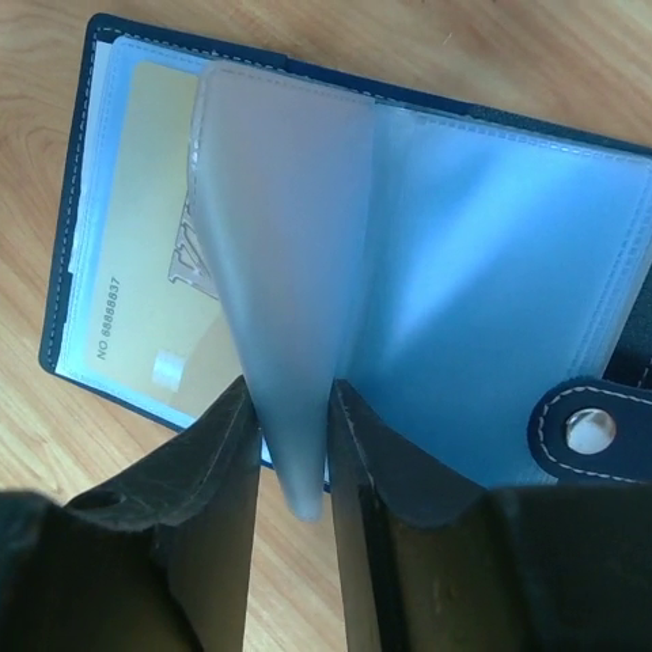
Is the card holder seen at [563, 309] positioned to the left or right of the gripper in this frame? right
